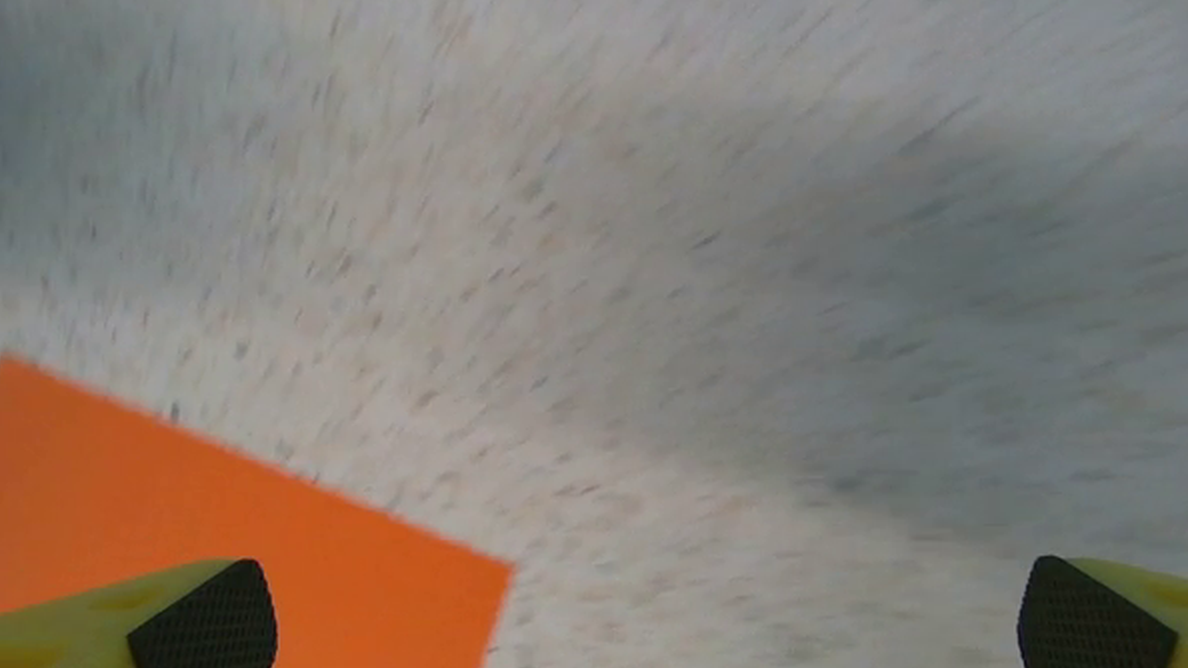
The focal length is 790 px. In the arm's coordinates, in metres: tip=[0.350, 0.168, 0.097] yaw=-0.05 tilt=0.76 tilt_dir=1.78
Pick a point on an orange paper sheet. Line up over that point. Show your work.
Orange paper sheet: pixel (109, 495)
Where the gripper would land: (739, 561)
Offset right in the picture ≈ -0.183 m
Offset up in the picture ≈ 0.017 m
Picture right, in the arm's axes = (cos(yaw), sin(yaw)) = (cos(-0.05), sin(-0.05)) = (0.999, -0.050)
Picture up, in the arm's axes = (-sin(yaw), cos(yaw)) = (0.050, 0.999)
Move = offset right · picture right + offset up · picture up = -0.183 · (0.999, -0.050) + 0.017 · (0.050, 0.999) = (-0.182, 0.026) m
Goal = tip + move = (0.350, 0.168) + (-0.182, 0.026) = (0.168, 0.194) m
Distance to move = √((-0.182)² + 0.026²) = 0.184 m
Already lined up (within 0.02 m)? 0.184 ≥ 0.02, so no
